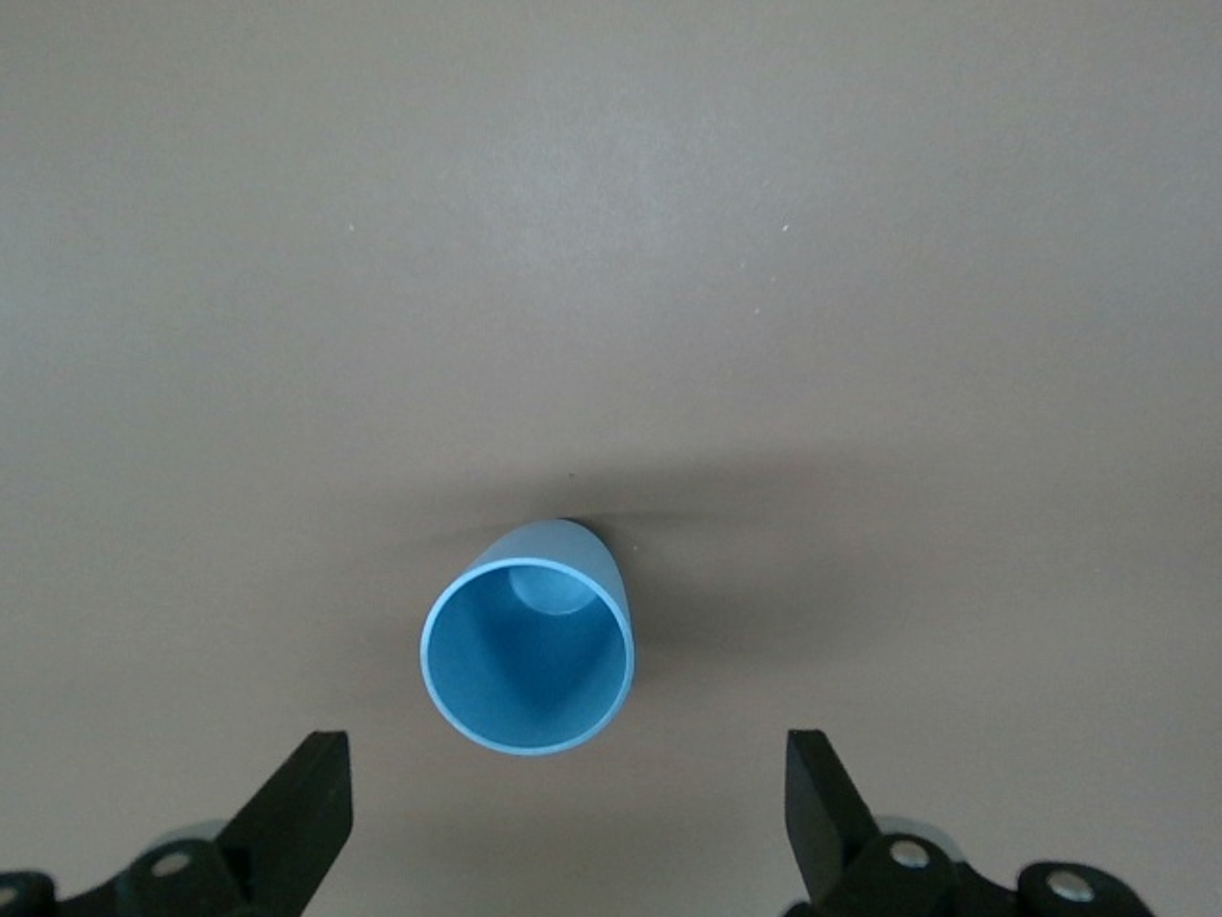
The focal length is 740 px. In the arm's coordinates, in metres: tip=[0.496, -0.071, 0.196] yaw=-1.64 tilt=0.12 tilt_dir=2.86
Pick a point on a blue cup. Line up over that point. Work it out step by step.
Blue cup: pixel (527, 654)
Spot straight below the gripper: (595, 581)
Error right in the picture ≈ -0.035 m
Error up in the picture ≈ -0.056 m
Picture right, in the arm's axes = (cos(yaw), sin(yaw)) = (cos(-1.64), sin(-1.64)) = (-0.069, -0.998)
Picture up, in the arm's axes = (-sin(yaw), cos(yaw)) = (0.998, -0.069)
Move = error right × picture right + error up × picture up = -0.035 × (-0.069, -0.998) + (-0.056) × (0.998, -0.069) = (-0.053, 0.039) m
Target = tip + move = (0.496, -0.071) + (-0.053, 0.039) = (0.443, -0.032) m
Length of the move = √((-0.053)² + 0.039²) = 0.066 m
Lined up to begin with (within 0.02 m)? 0.066 ≥ 0.02, so no
